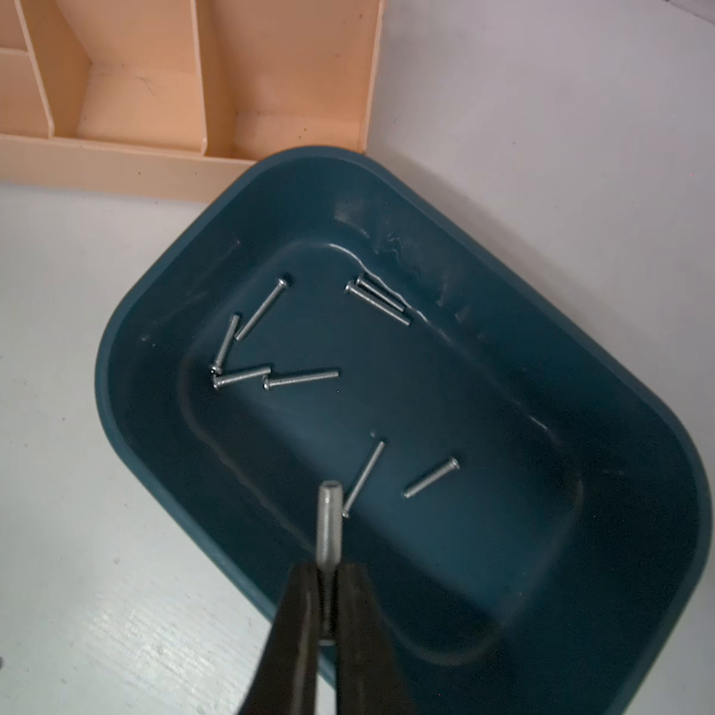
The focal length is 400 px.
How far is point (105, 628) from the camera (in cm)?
20.9
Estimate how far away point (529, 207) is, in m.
0.256
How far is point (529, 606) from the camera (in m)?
0.208
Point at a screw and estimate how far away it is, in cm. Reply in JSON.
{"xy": [280, 286], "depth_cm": 23.8}
